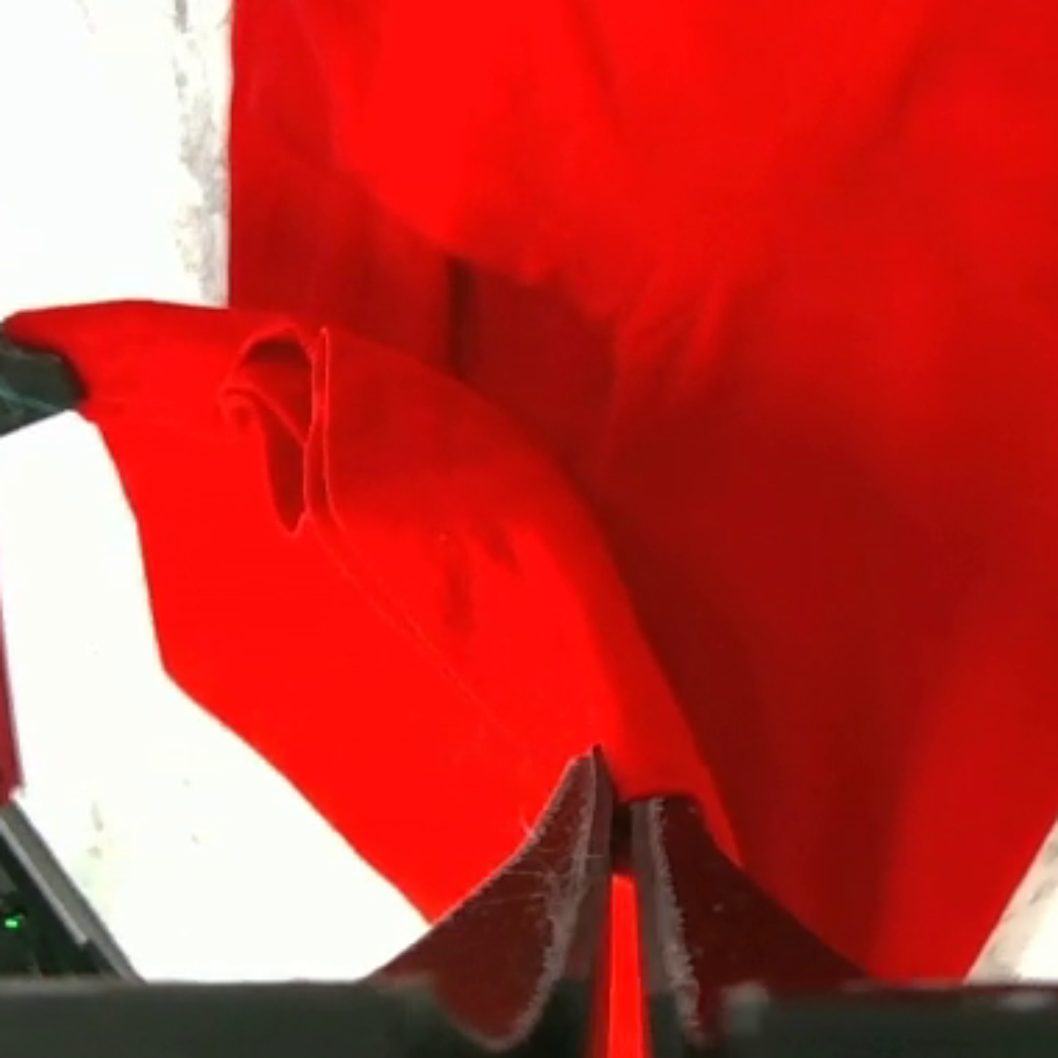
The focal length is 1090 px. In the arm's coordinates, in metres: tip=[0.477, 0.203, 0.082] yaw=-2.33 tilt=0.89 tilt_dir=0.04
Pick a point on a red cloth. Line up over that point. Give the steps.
Red cloth: pixel (758, 380)
Going straight down, the gripper lands at: (854, 676)
Offset right in the image ≈ -0.022 m
Offset up in the image ≈ 0.051 m
Image right, in the arm's axes = (cos(yaw), sin(yaw)) = (cos(-2.33), sin(-2.33)) = (-0.688, -0.725)
Image up, in the arm's axes = (-sin(yaw), cos(yaw)) = (0.725, -0.688)
Move = offset right * image right + offset up * image up = -0.022 * (-0.688, -0.725) + 0.051 * (0.725, -0.688) = (0.052, -0.019) m
Goal = tip + move = (0.477, 0.203) + (0.052, -0.019) = (0.529, 0.184) m
Distance to move = sqrt(0.052^2 + (-0.019)^2) = 0.055 m
Lined up before moving (within 0.02 m)? 0.055 >= 0.02, so no
